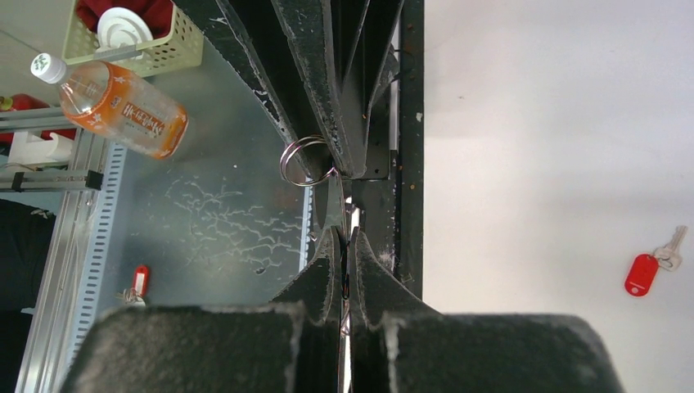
(1) Give me the signed offset of the red key from the camera along each of the axes x right, y down, z forward, in inches.
Solution: (12.7, 3.3, 15.1)
(2) Give the 3D coordinates of the orange-labelled bottle relative to the camera origin, in inches, with the axis convention x right, y down, z forward.
Solution: (-11.9, -4.7, 17.6)
